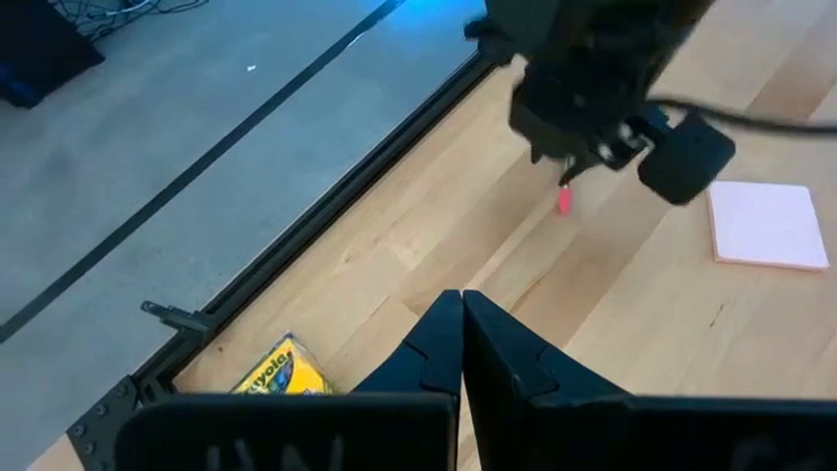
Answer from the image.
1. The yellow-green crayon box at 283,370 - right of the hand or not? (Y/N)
N
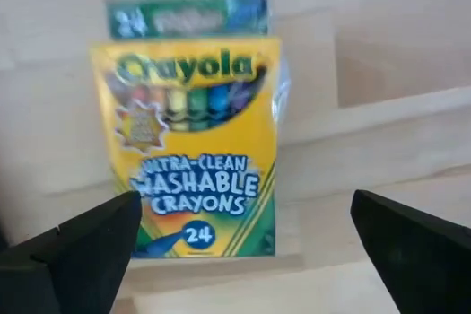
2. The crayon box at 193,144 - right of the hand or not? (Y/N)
N
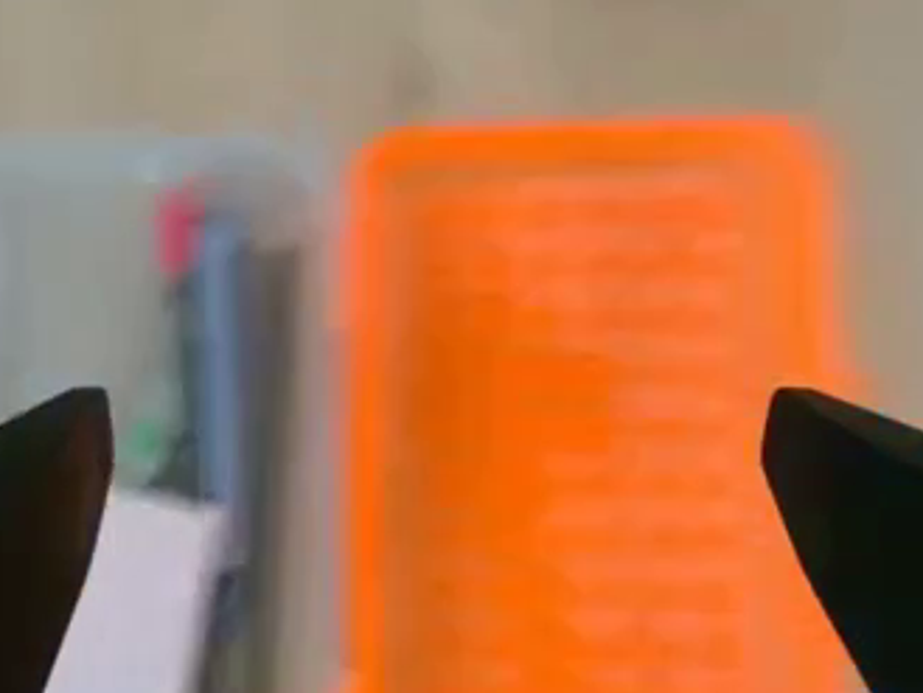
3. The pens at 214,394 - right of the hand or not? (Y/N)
N
